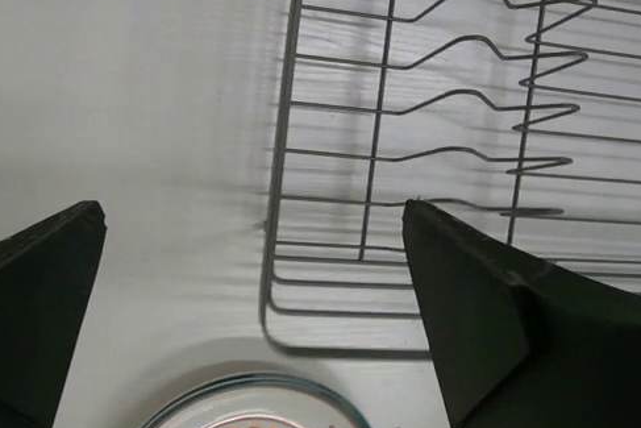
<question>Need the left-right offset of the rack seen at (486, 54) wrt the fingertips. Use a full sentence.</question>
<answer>To line the gripper up with the rack seen at (486, 54), it needs to move 16.3 centimetres right.</answer>
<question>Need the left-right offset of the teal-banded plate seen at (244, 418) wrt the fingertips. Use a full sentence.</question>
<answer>To line the gripper up with the teal-banded plate seen at (244, 418), it needs to move 1.2 centimetres left.</answer>
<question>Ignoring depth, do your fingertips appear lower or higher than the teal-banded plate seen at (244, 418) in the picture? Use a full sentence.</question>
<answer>In the picture, the fingertips appear higher than the teal-banded plate seen at (244, 418).</answer>
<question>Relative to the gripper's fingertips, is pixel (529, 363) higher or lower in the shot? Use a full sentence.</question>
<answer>Pixel (529, 363) is lower in the shot.</answer>
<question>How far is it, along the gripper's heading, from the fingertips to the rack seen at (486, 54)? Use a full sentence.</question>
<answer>Along where the gripper points, the separation between its tips and the rack seen at (486, 54) is 20.7 centimetres.</answer>
